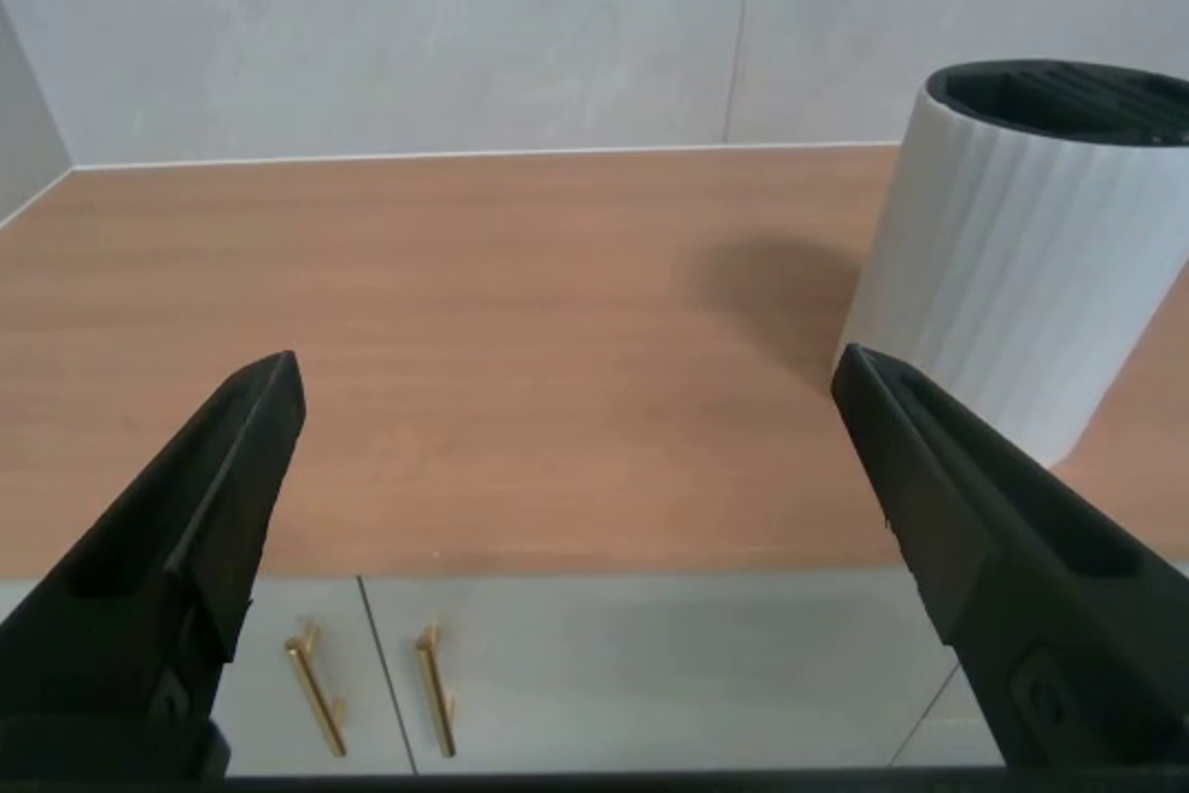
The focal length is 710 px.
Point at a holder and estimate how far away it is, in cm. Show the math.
Location: (1033, 252)
Edges: (903, 143), (1163, 295)
Size in the image = √((1163 − 903)² + (295 − 143)²) = 301 px
Physical size ≈ 14.9 cm
Depth = focal length × physical size ÷ size in the image = 710 × 14.9 ÷ 301 = 35.1 cm
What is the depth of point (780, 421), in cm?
46.2
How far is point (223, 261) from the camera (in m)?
0.64
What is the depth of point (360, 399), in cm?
48.6
